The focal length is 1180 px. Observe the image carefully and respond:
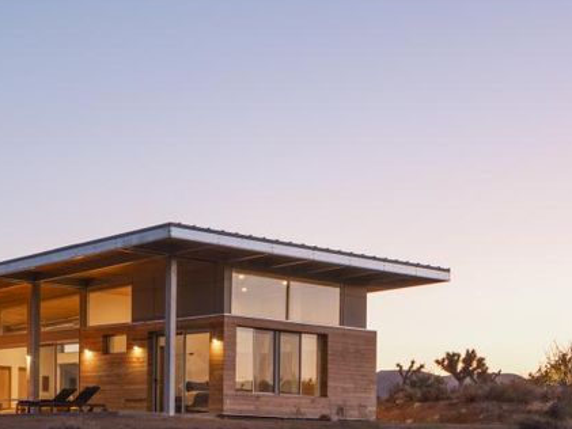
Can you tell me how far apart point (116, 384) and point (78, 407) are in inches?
81.6

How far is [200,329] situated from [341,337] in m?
4.74

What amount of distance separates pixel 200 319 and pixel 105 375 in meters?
4.02

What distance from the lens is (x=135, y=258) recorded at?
29.3 m

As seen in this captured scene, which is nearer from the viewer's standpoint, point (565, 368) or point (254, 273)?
point (254, 273)

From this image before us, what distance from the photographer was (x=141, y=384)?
30.5m

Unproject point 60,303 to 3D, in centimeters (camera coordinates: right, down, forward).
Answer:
(-674, 267, 3486)

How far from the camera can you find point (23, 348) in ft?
118

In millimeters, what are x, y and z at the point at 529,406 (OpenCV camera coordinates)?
(7235, 5881, 37351)

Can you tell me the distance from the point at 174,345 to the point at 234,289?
2.10 metres

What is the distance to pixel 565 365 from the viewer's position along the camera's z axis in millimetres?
48942

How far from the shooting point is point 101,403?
31.6 m

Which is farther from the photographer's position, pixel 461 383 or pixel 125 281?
pixel 461 383

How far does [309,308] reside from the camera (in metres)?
31.9

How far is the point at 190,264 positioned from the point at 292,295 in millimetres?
3040

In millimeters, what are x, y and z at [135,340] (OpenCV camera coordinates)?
(-3973, 3337, 30992)

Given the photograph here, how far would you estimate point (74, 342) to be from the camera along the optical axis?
33645 mm

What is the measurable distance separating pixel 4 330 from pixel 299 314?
11.1 m

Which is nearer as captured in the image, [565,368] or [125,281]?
[125,281]

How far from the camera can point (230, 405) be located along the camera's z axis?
28840 mm

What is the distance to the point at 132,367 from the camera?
3086 centimetres
